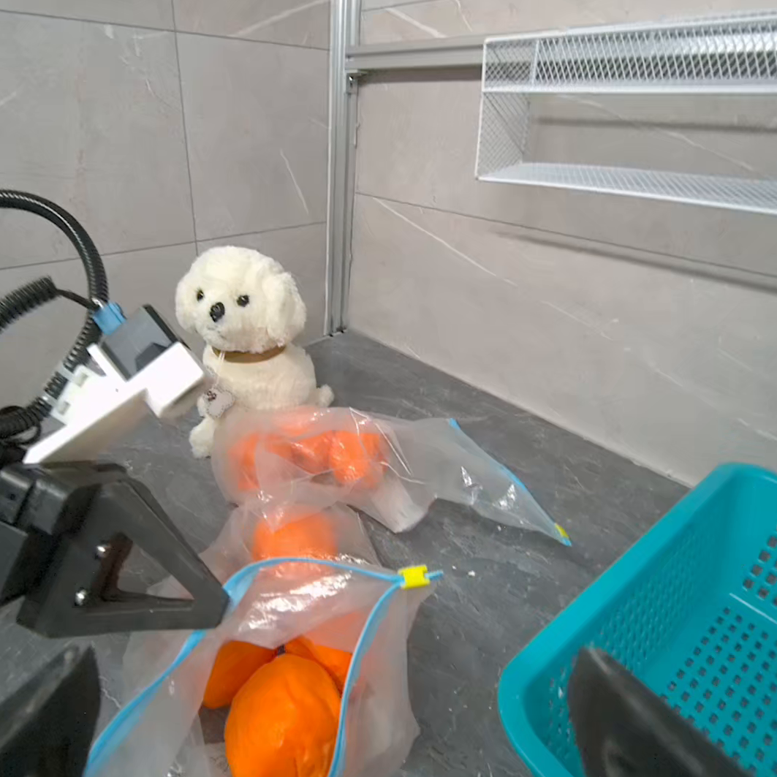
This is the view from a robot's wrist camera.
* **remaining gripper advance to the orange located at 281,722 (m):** 0.106
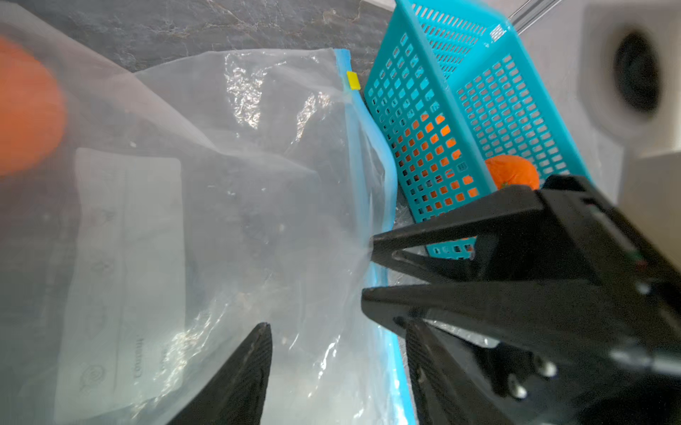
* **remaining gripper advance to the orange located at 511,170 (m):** 0.208
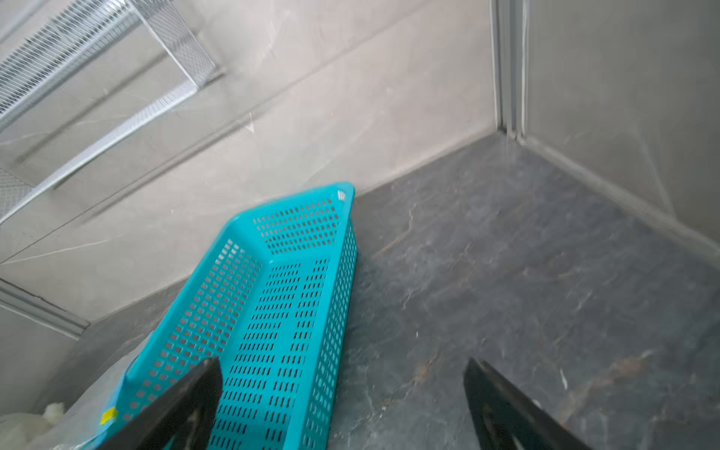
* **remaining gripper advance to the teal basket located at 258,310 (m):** 0.252
